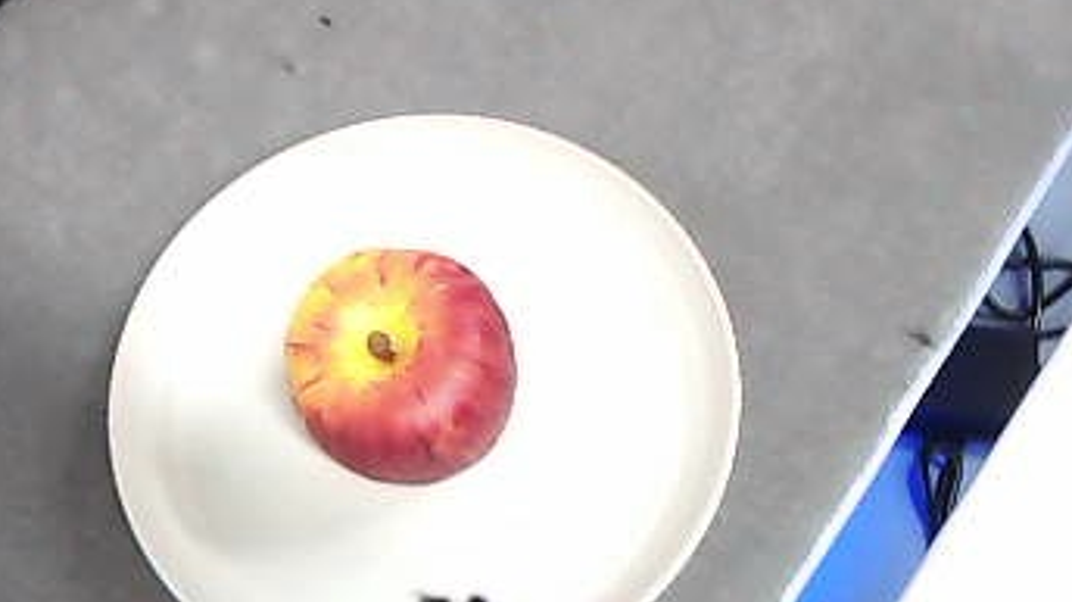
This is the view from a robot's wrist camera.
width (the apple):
7 cm
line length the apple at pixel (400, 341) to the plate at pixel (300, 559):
8 cm
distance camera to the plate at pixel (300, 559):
45 cm
